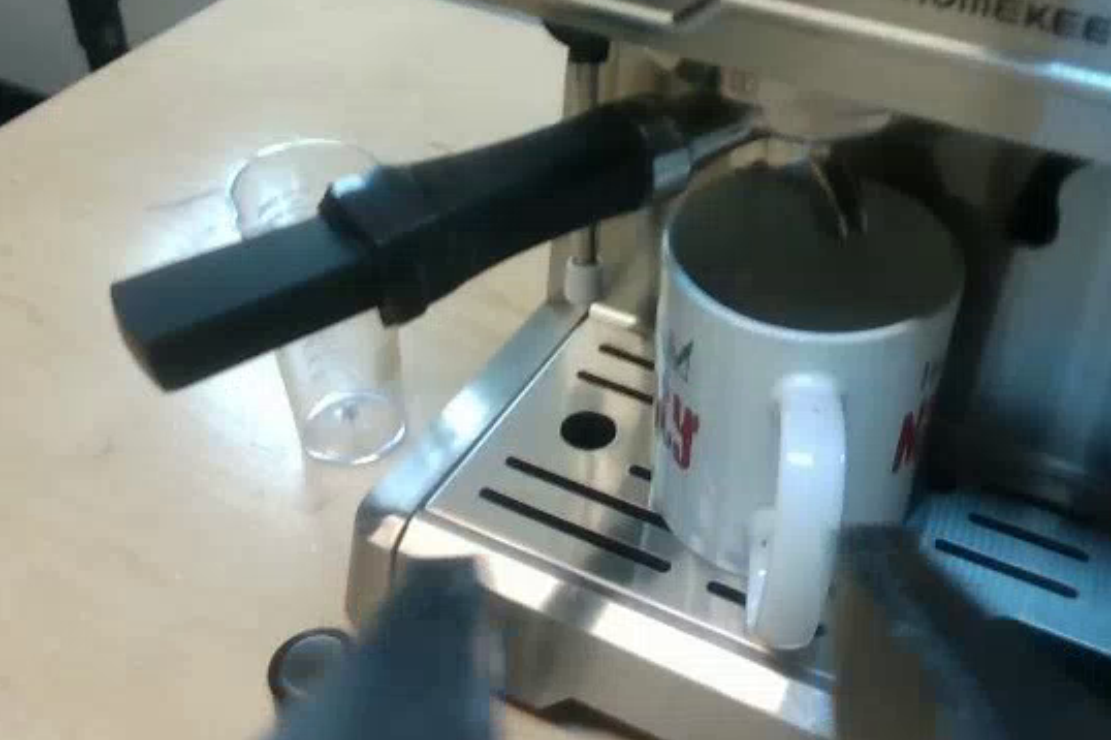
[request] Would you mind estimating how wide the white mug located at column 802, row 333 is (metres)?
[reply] 0.072 m
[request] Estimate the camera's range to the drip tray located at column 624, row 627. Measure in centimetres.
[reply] 35.6 cm
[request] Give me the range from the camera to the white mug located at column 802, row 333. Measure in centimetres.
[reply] 30.9 cm
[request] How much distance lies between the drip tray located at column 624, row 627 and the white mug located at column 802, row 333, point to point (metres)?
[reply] 0.105 m
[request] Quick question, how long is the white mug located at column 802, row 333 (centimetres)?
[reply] 11.1 cm
